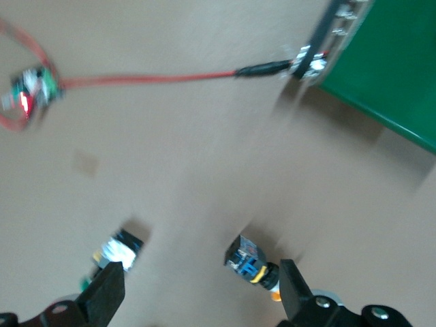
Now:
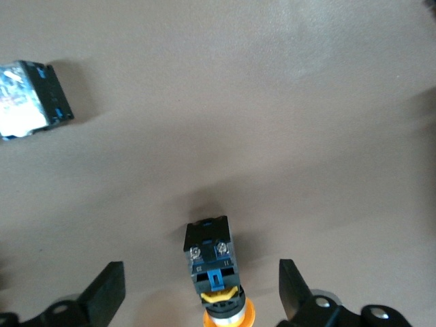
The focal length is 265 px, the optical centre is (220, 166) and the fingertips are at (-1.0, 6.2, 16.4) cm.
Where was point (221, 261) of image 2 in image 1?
[245, 258]
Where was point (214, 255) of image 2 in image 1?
[240, 257]
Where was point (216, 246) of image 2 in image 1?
[237, 253]
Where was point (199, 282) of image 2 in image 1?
[245, 275]
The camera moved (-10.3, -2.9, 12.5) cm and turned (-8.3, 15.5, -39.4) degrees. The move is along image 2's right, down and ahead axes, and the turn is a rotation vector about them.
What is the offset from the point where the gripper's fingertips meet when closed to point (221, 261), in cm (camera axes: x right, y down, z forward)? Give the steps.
In image 1: (245, 258)
Lens distortion: small
Without the rotation = (245, 258) rotated by (8.3, -15.5, 39.4) degrees = (127, 193)
Parallax in x = 127 - 221 = -94 px
Pixels from centre = 127 - 220 = -93 px
Depth = (focal length * move right - pixels from centre * move ahead) / parallax = (265 * (-10.3) - (-93) * 12.5) / (-94) = (-2729.5 - (-1162.5)) / (-94) = -1567 / (-94) = 16.7 cm
Right of the camera = (x - centre x) * depth / focal length = (221 - 220) * 16.7 / 265 = 0.1 cm
Down from the camera = (y - centre y) * depth / focal length = (261 - 166) * 16.7 / 265 = 6.0 cm
From the fingertips = (right, down, depth) - fingertips = (0.1, 6.0, 16.7) - (-1.0, 6.2, 16.4) = (1.1, -0.2, 0.3) cm
Between the fingers? yes
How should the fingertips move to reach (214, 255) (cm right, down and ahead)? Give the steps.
In image 1: (240, 257)
Lens distortion: small
Without the rotation = (240, 257) rotated by (8.3, -15.5, 39.4) degrees = (123, 190)
Parallax in x = 123 - 214 = -91 px
Pixels from centre = 123 - 220 = -97 px
Depth = (focal length * move right - pixels from centre * move ahead) / parallax = (265 * (-10.3) - (-97) * 12.5) / (-91) = (-2729.5 - (-1212.5)) / (-91) = -1517 / (-91) = 16.7 cm
Right of the camera = (x - centre x) * depth / focal length = (214 - 220) * 16.7 / 265 = -0.4 cm
Down from the camera = (y - centre y) * depth / focal length = (255 - 166) * 16.7 / 265 = 5.6 cm
From the fingertips = (right, down, depth) - fingertips = (-0.4, 5.6, 16.7) - (-1.0, 6.2, 16.4) = (0.6, -0.6, 0.3) cm
Between the fingers? yes
